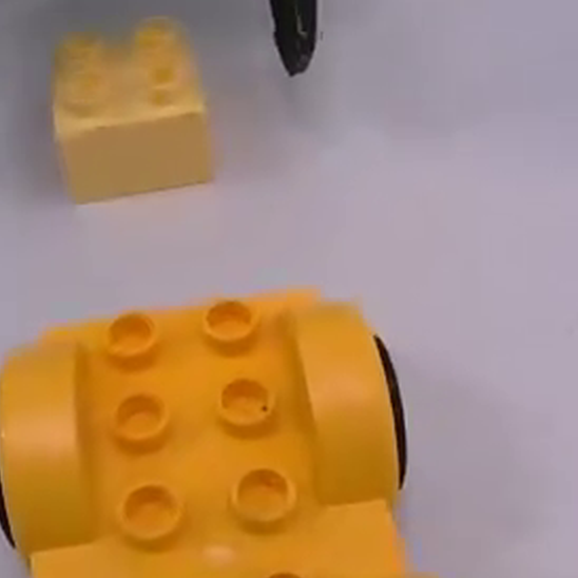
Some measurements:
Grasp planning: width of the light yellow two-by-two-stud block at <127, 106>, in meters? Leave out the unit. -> 0.032
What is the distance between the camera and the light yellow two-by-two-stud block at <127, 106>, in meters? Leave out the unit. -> 0.175
